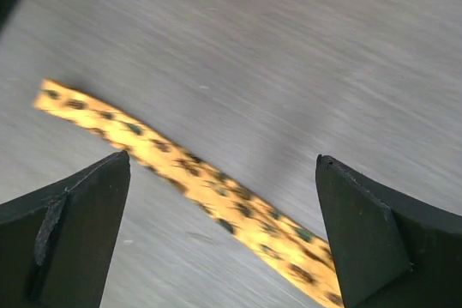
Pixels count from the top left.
Would the fingers be to the left of the yellow fabric at column 288, row 247 in this picture?
Yes.
Is the gripper's fingertip position short of the yellow fabric at column 288, row 247 after moving 0.68in forward?
Yes.
